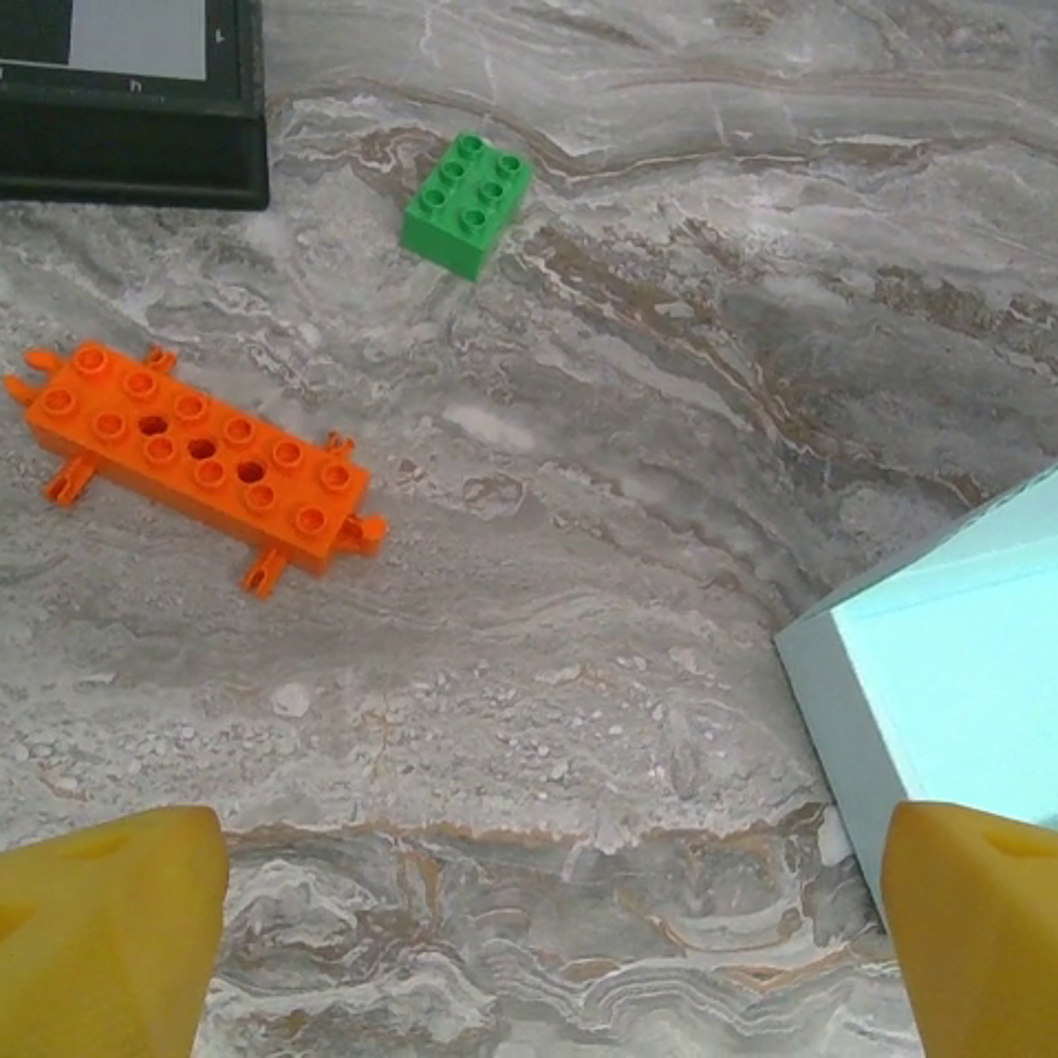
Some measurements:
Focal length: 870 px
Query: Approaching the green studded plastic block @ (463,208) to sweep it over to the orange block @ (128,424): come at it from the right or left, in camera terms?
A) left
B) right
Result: B) right
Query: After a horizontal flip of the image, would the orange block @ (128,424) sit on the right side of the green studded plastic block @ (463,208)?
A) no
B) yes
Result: B) yes
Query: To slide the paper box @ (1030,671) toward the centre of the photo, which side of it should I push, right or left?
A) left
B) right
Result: B) right
